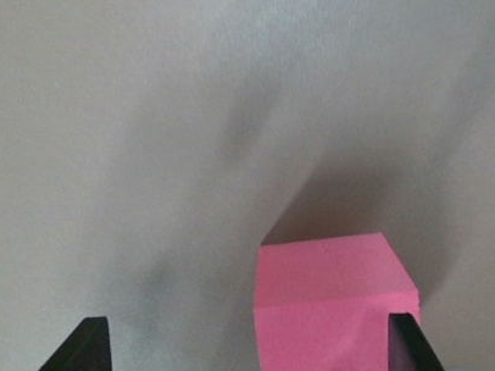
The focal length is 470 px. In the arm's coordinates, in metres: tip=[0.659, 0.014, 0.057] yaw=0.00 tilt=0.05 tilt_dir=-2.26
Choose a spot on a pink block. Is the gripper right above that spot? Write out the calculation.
Pink block: at (326, 293)
Spot straight below the gripper: (254, 298)
Error right in the picture ≈ 0.027 m
Error up in the picture ≈ 0.002 m
Picture right, in the arm's axes = (cos(yaw), sin(yaw)) = (cos(0.00), sin(0.00)) = (1.000, 0.000)
Picture up, in the arm's axes = (-sin(yaw), cos(yaw)) = (0.000, 1.000)
Move = error right × picture right + error up × picture up = 0.027 × (1.000, 0.000) + 0.002 × (0.000, 1.000) = (0.027, 0.002) m
Target = tip + move = (0.659, 0.014) + (0.027, 0.002) = (0.686, 0.016) m
Length of the move = √(0.027² + 0.002²) = 0.027 m
Lined up (within 0.02 m)? 0.027 ≥ 0.02, so no
